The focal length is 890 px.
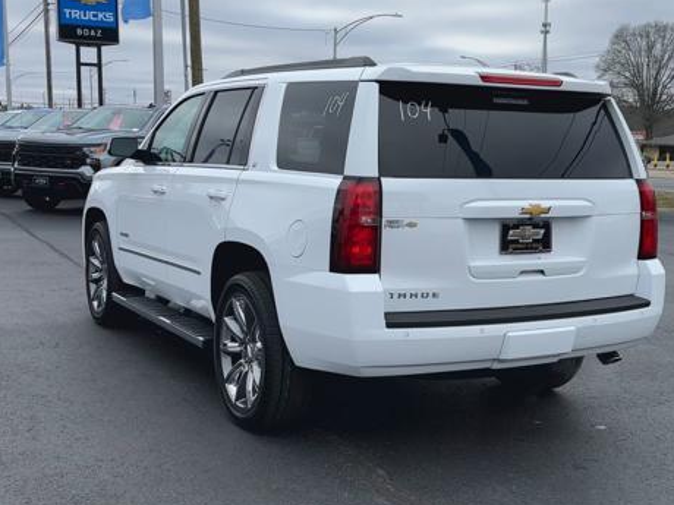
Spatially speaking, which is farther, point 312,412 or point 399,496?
point 312,412

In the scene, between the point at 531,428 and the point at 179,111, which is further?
the point at 179,111

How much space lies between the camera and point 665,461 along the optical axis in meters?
4.52

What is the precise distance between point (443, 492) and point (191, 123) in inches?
122

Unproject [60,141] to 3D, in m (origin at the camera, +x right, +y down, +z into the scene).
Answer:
(-4.85, -1.96, 15.84)

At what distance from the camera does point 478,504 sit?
397 centimetres

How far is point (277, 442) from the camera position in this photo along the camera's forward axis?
15.6ft

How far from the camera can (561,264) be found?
4.43m

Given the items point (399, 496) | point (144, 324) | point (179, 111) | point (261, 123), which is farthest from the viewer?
point (144, 324)

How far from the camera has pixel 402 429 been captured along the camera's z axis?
195 inches

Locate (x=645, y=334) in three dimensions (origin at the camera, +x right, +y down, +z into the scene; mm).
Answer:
(1680, 447, 4783)

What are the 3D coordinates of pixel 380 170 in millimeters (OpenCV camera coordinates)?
(200, -380, 4107)

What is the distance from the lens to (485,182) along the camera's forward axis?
4232 millimetres

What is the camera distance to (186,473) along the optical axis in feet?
14.2

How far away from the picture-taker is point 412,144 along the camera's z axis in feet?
13.8

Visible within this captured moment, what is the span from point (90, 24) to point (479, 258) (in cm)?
3567

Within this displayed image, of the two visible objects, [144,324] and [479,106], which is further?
[144,324]

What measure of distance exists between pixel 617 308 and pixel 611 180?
0.67 meters

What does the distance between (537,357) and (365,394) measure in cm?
161

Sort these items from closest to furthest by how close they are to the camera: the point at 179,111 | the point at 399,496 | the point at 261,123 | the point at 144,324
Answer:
the point at 399,496, the point at 261,123, the point at 179,111, the point at 144,324

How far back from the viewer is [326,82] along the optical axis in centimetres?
456

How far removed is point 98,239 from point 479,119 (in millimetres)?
4129

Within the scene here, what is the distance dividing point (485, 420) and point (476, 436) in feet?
0.99
